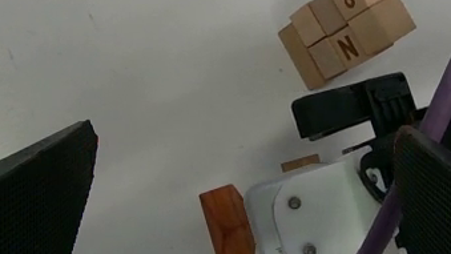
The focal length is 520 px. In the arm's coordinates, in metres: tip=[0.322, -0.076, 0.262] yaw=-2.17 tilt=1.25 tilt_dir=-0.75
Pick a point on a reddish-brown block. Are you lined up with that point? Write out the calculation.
Reddish-brown block: at (230, 233)
Spot straight below the gripper: (112, 201)
Gap right in the image ~ 0.083 m
Gap up in the image ~ -0.020 m
Image right, in the arm's axes = (cos(yaw), sin(yaw)) = (cos(-2.17), sin(-2.17)) = (-0.564, -0.826)
Image up, in the arm's axes = (-sin(yaw), cos(yaw)) = (0.826, -0.564)
Move = gap right * image right + gap up * image up = 0.083 * (-0.564, -0.826) + (-0.020) * (0.826, -0.564) = (-0.063, -0.057) m
Target = tip + move = (0.322, -0.076) + (-0.063, -0.057) = (0.259, -0.133) m
Distance to move = sqrt((-0.063)**2 + (-0.057)**2) = 0.085 m
Lined up (within 0.02 m)? 0.085 >= 0.02, so no
